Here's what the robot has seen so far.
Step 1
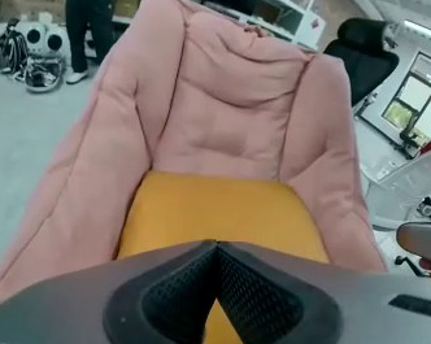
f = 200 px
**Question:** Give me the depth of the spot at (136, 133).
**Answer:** 14.1 inches

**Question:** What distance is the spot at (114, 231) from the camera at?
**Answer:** 10.2 inches

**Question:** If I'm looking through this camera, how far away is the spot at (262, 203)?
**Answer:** 15.2 inches

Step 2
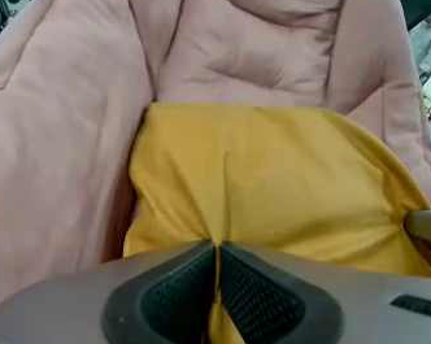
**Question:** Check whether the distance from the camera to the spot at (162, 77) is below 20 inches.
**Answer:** Yes

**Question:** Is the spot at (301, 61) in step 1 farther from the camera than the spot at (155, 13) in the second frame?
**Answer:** Yes

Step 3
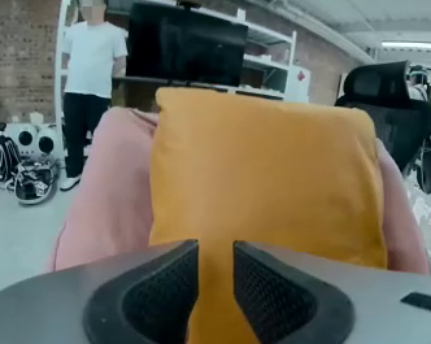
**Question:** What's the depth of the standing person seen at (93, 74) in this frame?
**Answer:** 48.4 inches

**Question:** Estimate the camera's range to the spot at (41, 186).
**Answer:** 50.0 inches

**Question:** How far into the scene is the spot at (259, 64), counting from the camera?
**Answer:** 101.3 inches

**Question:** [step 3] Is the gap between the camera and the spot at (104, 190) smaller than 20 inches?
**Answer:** Yes

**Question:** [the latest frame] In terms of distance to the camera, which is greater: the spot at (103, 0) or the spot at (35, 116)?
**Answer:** The spot at (35, 116)

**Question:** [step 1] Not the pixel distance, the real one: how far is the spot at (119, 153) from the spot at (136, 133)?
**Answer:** 2.8 inches

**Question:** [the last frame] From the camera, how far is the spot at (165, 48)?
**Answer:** 63.2 inches

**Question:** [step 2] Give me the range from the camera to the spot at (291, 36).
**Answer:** 12.9 inches

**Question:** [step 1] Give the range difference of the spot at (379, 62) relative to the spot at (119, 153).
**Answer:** 10.3 inches

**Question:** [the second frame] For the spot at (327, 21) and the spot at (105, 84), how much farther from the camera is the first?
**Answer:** 6.4 inches

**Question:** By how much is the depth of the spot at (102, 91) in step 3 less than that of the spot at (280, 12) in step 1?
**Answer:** 49.9 inches

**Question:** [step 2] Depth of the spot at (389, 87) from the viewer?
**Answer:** 10.8 inches

